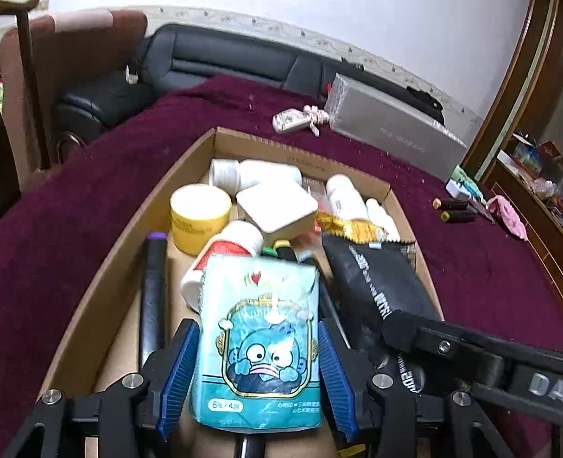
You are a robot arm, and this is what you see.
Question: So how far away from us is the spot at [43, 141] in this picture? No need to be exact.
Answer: ~0.53 meters

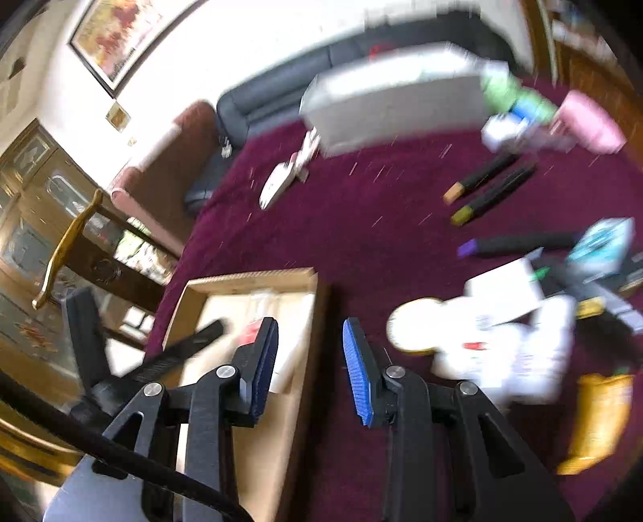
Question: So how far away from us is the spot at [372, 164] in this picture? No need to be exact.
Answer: ~0.34 meters

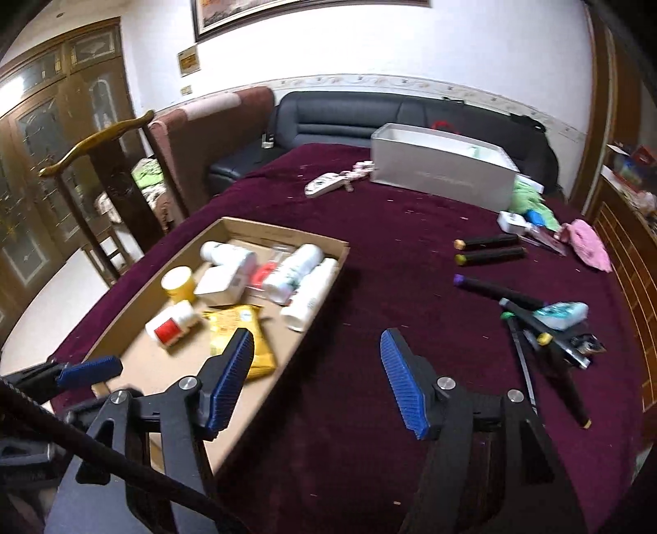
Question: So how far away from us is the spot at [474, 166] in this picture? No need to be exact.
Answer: ~0.36 meters

